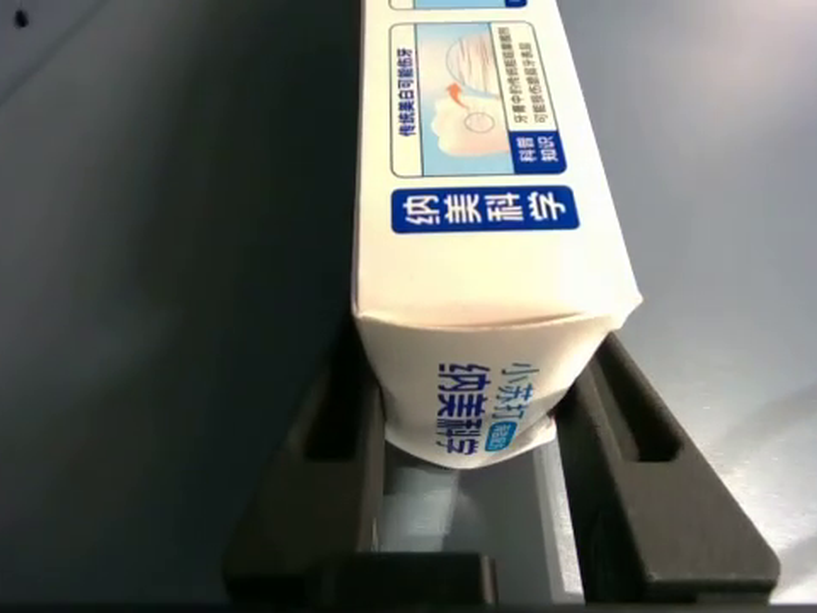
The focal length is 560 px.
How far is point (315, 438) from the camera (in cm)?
8.4
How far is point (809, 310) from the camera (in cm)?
15.3
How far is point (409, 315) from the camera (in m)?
0.076
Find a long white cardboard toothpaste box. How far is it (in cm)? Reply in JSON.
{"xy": [494, 288], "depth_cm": 7.7}
